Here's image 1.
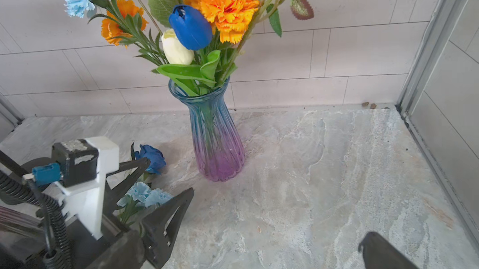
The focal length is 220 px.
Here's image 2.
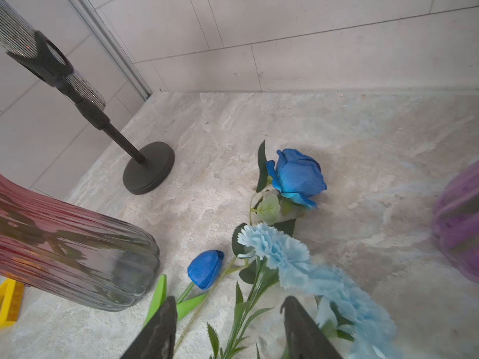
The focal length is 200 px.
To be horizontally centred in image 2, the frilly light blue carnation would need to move left.
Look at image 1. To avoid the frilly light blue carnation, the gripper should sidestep right.
